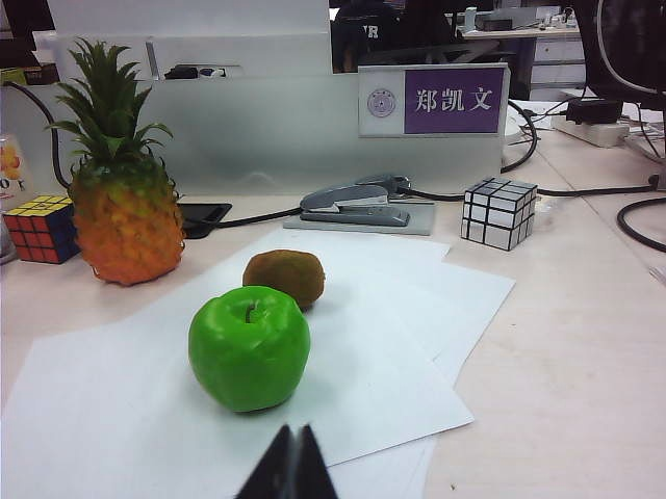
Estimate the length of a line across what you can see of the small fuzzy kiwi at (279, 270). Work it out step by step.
True size ≈ 6.7 cm
Edges: (251, 258), (322, 289)
Size in the image = sqrt((322 - 251)^2 + (289 - 258)^2) = 77 px
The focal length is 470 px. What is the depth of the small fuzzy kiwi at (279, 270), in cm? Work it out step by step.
Depth = focal length * true size / size in the image = 470 * 6.7 / 77 = 40.9 cm
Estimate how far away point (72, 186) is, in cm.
44.4
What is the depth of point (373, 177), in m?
0.588
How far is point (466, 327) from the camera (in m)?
0.387
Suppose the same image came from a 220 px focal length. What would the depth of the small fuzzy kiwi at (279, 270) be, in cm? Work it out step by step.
Depth = focal length * true size / size in the image = 220 * 6.7 / 77 = 19.1 cm
